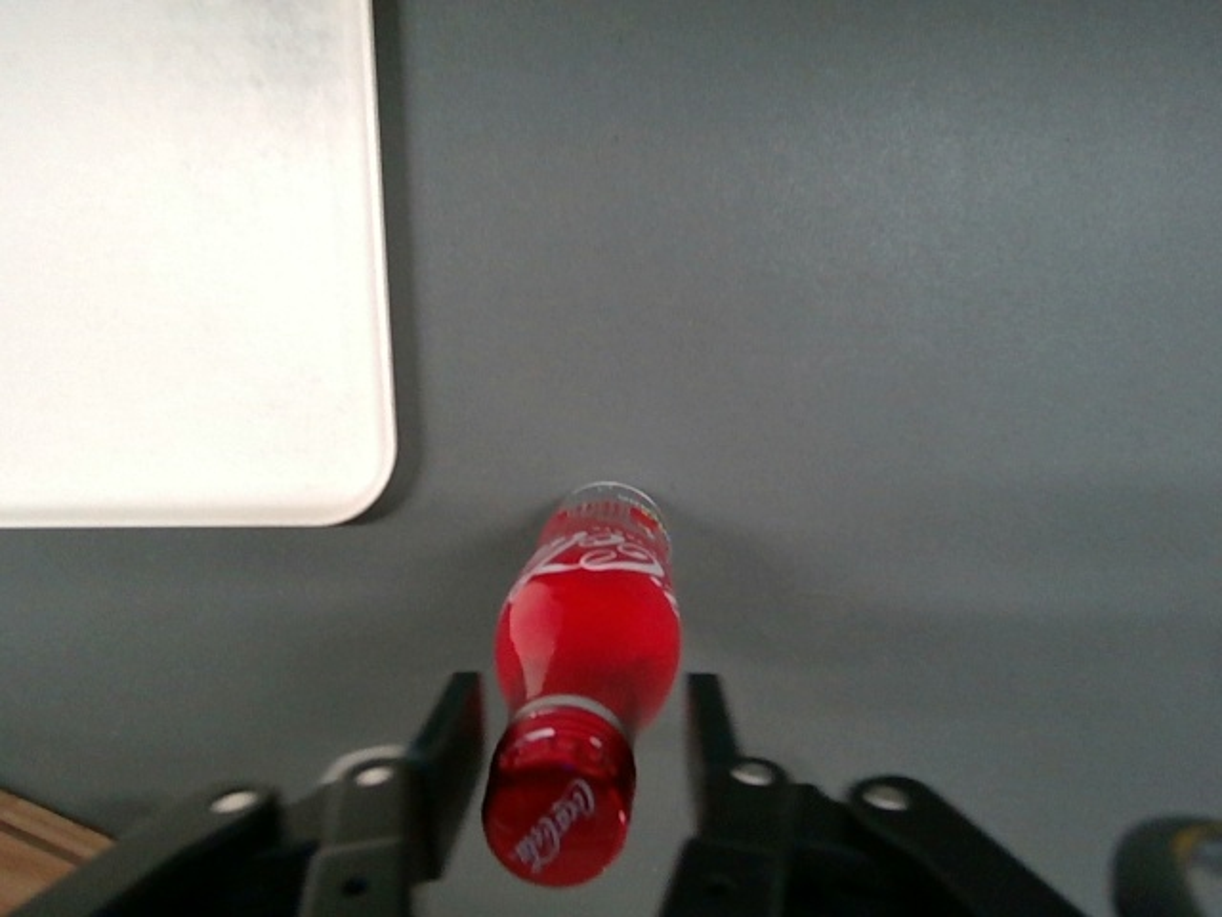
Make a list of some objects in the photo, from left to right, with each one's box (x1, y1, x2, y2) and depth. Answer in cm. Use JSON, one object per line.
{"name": "white plastic tray", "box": [0, 0, 395, 527], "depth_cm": 29.4}
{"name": "red Coca-Cola bottle", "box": [483, 483, 680, 886], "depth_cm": 17.3}

